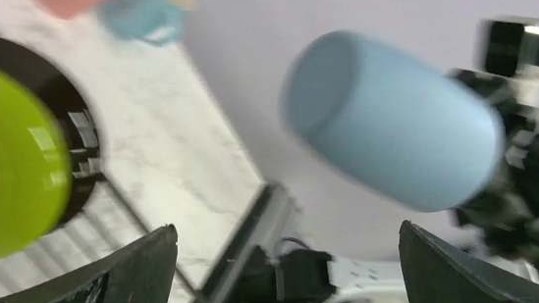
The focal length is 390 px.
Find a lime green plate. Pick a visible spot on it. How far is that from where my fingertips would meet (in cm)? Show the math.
Where the fingertips would meet: pixel (287, 233), depth ≈ 14.9 cm
Lime green plate: pixel (21, 158), depth ≈ 25.6 cm
Forward = object depth - fingertip depth = 25.6 - 14.9 = 10.7 cm
Right of the fingertips ≈ -18.0 cm
Down from the fingertips ≈ -3.6 cm
Distance = sqrt(forward^2 + right^2 + down^2) = sqrt(10.7^2 + (-18.0)^2 + (-3.6)^2) = 21.2 cm
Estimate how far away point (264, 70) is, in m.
0.73
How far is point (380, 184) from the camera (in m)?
0.21
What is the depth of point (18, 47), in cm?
27.0
